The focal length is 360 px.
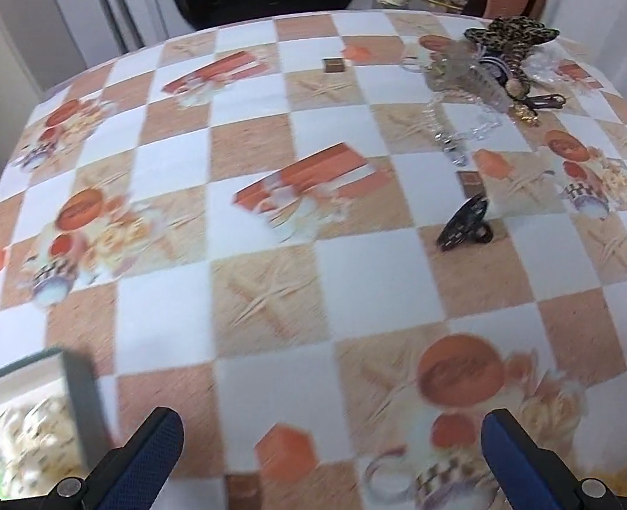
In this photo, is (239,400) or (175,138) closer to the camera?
(239,400)

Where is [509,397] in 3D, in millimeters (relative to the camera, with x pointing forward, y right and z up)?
(169, 110, -77)

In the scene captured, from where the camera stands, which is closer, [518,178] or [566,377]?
[566,377]

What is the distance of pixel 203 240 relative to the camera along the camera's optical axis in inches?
8.92

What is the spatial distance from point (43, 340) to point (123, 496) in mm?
196

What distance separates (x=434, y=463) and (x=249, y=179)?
8.45 inches

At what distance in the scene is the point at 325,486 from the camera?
153 millimetres

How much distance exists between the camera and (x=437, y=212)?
230mm

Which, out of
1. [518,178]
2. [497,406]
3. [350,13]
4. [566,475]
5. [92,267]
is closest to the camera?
[566,475]

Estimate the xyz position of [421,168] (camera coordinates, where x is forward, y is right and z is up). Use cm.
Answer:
(24.9, 7.7, 6.4)

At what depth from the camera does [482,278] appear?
20.5 cm

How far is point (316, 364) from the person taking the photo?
0.606 ft

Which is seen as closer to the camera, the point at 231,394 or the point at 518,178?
the point at 231,394

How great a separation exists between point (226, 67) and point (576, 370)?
0.391 metres

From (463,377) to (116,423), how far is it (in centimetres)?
20.1

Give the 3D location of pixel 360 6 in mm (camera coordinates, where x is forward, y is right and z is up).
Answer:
(853, 120, 720)

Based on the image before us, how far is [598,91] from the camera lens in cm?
32.6

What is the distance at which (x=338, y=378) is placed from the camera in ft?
0.593

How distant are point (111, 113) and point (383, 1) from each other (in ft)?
2.261

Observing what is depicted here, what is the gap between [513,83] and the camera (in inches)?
11.22

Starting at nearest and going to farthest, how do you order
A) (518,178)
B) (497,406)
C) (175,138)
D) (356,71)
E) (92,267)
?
(497,406) → (92,267) → (518,178) → (175,138) → (356,71)

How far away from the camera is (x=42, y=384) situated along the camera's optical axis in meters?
0.175

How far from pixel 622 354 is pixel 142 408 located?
31.2 centimetres
